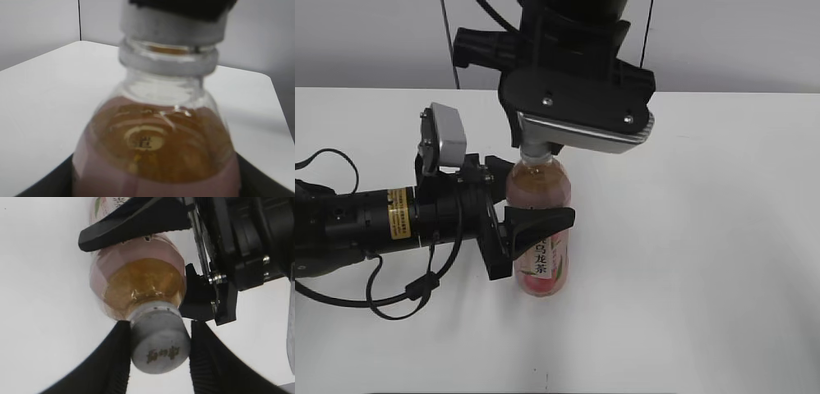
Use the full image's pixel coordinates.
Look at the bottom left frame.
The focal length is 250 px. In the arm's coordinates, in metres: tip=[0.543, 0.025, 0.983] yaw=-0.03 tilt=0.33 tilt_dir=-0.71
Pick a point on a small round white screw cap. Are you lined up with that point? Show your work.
Small round white screw cap: pixel (158, 346)
Where the gripper would land: (161, 340)
Error right in the image ≈ -0.004 m
Error up in the image ≈ 0.008 m, after correcting for the viewing angle (in raw pixels, the point is below the landing spot)
Image right, in the arm's axes = (cos(yaw), sin(yaw)) = (cos(-0.03), sin(-0.03)) = (1.000, -0.030)
Image up, in the arm's axes = (-sin(yaw), cos(yaw)) = (0.030, 1.000)
Move = error right × image right + error up × image up = -0.004 × (1.000, -0.030) + 0.008 × (0.030, 1.000) = (-0.004, 0.008) m
Goal = tip + move = (0.543, 0.025) + (-0.004, 0.008) = (0.539, 0.033) m
Length of the move = √((-0.004)² + 0.008²) = 0.009 m
Lined up (within 0.02 m)? 0.009 < 0.02, so yes
